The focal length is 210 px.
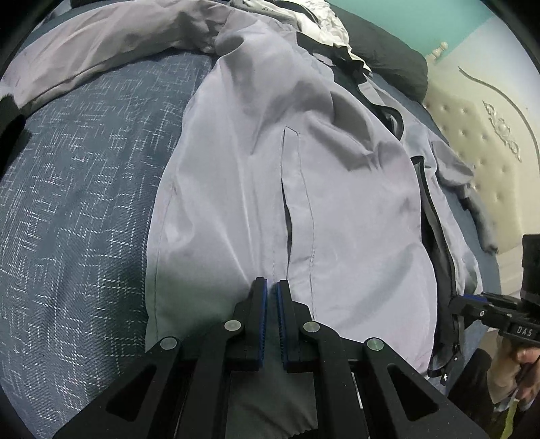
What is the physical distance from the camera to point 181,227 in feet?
0.310

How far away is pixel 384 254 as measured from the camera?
14.9 centimetres

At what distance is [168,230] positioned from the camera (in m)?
0.093

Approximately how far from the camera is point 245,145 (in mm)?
130

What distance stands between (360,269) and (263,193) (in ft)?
0.283

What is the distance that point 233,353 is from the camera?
0.065 meters

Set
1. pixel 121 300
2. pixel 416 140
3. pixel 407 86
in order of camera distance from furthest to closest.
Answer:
pixel 407 86
pixel 416 140
pixel 121 300

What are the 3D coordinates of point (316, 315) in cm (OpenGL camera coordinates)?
(2.6, -5.3, -11.6)

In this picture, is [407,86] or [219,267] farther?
[407,86]

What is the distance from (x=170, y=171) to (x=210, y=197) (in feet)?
0.088

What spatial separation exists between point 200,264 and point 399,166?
0.189 meters

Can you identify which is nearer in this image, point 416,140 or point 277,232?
point 277,232

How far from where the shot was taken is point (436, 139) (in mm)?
372

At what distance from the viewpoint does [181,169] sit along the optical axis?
10.1cm

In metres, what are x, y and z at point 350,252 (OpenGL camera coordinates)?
(0.055, -0.018, -0.141)

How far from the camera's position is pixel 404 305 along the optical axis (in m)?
0.131

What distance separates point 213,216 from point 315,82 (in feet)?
0.434
